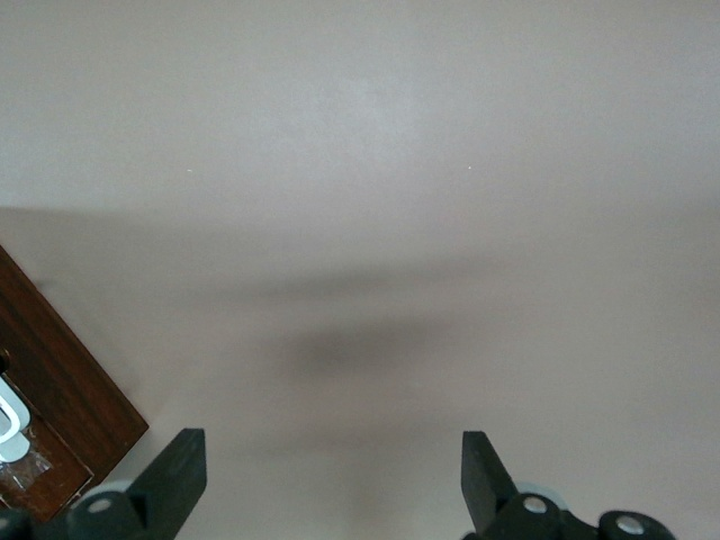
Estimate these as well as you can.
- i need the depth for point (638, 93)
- It's roughly 19.9 in from the lens.
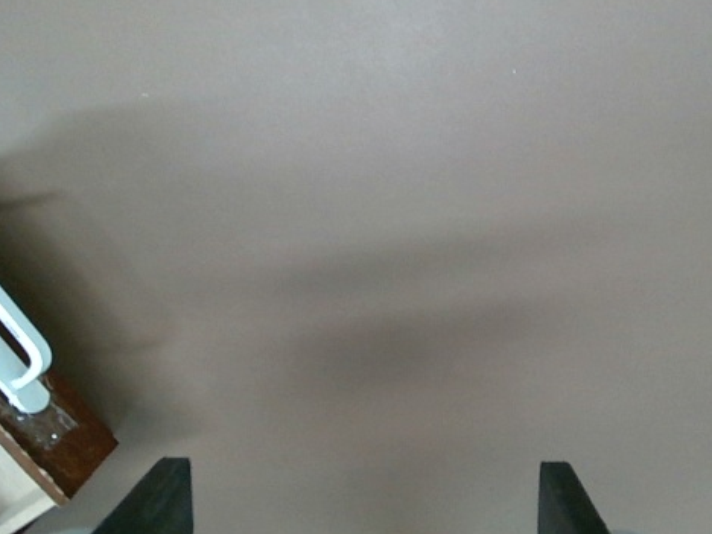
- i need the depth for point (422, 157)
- It's roughly 21.4 in from the lens.
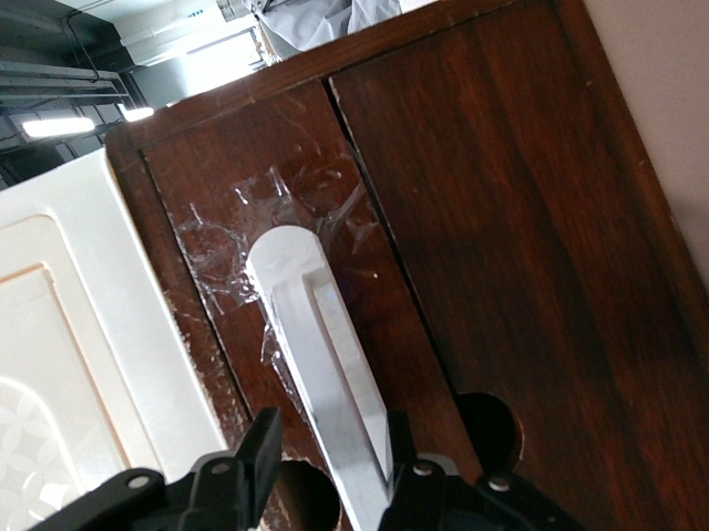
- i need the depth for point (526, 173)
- It's roughly 7.2 in from the lens.
